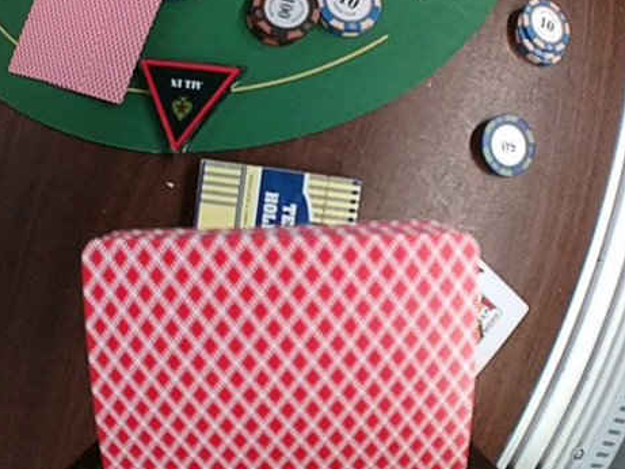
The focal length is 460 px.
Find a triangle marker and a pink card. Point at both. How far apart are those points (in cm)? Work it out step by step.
Triangle marker: at (189, 91), depth ~ 25.6 cm
Pink card: at (95, 7), depth ~ 25.7 cm
Gap across the image ~ 8.9 cm
Depth gap = 25.7 - 25.6 = 0.1 cm
Total distance = sqrt(gap across the image**2 + depth gap**2) = sqrt(8.9**2 + 0.1**2) = 8.9 cm
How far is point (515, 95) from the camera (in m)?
0.276
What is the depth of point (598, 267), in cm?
28.1
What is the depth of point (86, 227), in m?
0.269
